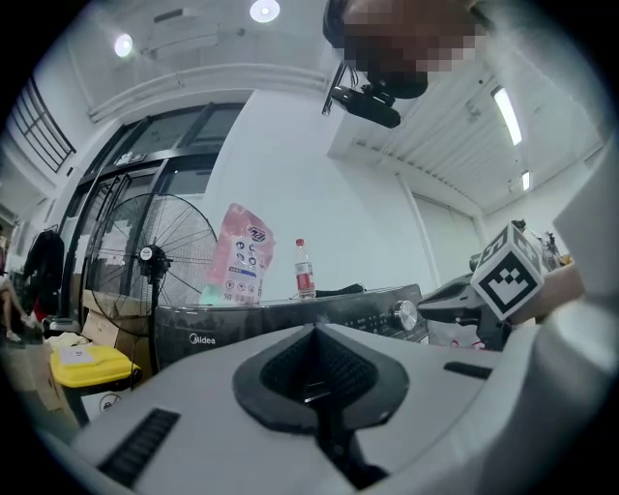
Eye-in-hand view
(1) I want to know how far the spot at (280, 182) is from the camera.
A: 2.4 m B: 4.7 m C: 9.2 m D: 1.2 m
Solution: D
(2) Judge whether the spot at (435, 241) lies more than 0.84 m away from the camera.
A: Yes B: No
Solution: A
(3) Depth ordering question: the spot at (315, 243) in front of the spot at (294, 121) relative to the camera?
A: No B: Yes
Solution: B
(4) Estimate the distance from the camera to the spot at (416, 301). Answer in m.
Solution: 0.3 m
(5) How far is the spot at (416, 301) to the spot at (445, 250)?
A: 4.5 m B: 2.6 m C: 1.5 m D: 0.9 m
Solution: B
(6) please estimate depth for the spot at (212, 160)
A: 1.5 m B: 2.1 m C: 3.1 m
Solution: A
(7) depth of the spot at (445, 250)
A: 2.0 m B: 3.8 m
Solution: A
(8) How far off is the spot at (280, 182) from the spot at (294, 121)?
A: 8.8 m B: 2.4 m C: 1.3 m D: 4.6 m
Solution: C
